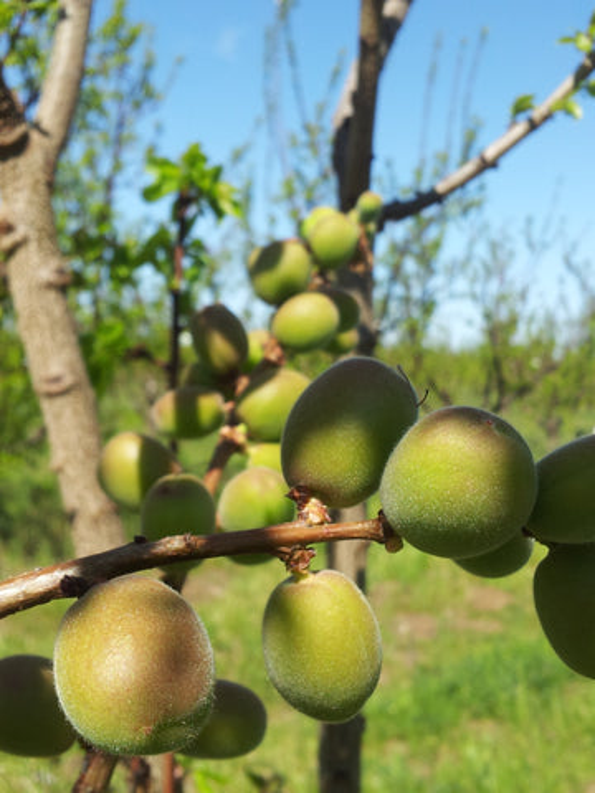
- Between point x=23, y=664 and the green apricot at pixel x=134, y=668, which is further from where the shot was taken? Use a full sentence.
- Of the green apricot at pixel x=134, y=668 and point x=23, y=664, the more distant from the viewpoint is point x=23, y=664.
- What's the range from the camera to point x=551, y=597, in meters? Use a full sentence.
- The depth of point x=551, y=597 is 0.196 m.
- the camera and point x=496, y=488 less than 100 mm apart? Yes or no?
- no
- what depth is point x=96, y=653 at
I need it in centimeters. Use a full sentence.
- The estimated depth of point x=96, y=653 from the camera is 18.0 cm.
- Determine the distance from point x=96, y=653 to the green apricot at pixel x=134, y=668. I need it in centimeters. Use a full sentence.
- The green apricot at pixel x=134, y=668 lies at a distance from point x=96, y=653 of about 0.7 cm.
